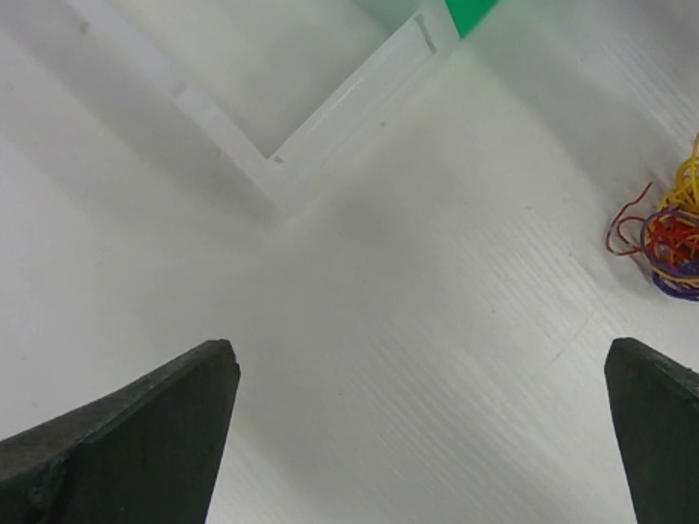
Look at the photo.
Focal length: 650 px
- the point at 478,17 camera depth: 12.2 inches.
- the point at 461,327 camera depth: 12.8 inches.
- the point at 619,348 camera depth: 5.3 inches.
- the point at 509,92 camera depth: 13.3 inches.
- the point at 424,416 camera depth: 12.6 inches.
